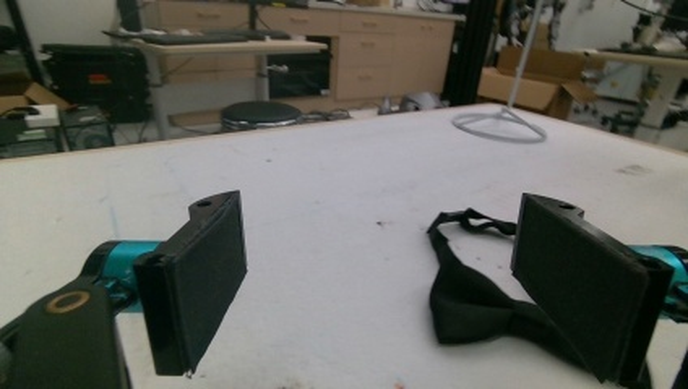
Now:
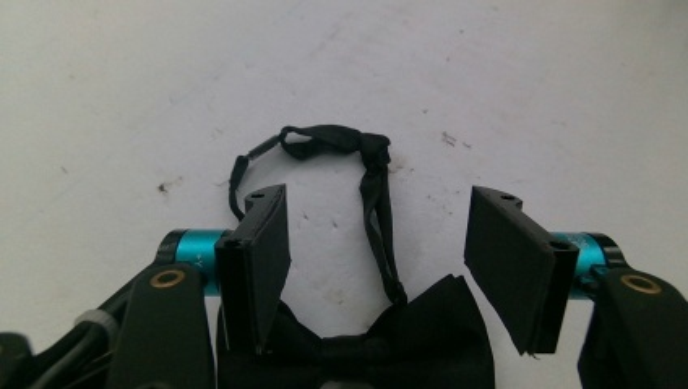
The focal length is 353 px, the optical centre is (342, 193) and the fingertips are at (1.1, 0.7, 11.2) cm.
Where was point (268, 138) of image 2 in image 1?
[453, 214]
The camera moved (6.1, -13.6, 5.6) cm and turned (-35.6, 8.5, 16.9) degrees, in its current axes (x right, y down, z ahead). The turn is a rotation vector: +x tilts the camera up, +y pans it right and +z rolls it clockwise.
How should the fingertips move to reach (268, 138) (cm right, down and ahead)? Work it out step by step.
In image 1: (453, 214)
Lens distortion: small
With the camera's turn undone = (453, 214) rotated by (35.6, -8.5, -16.9) degrees = (378, -56)
Disparity in y = -56 - 138 = -194 px
Pixels from centre = -56 - 193 = -249 px
Depth = (focal length * move down - pixels from centre * move ahead) / disparity = (353 * (-13.6) - (-249) * 5.6) / (-194) = (-4800.8 - (-1394.4)) / (-194) = -3406.4 / (-194) = 17.6 cm
Right of the camera = (x - centre x) * depth / focal length = (268 - 342) * 17.6 / 353 = -3.7 cm
Down from the camera = (y - centre y) * depth / focal length = (138 - 193) * 17.6 / 353 = -2.7 cm
From the fingertips = (right, down, depth) - fingertips = (-3.7, -2.7, 17.6) - (1.1, 0.7, 11.2) = (-4.8, -3.4, 6.4) cm
Would the fingertips close on that exact spot? no
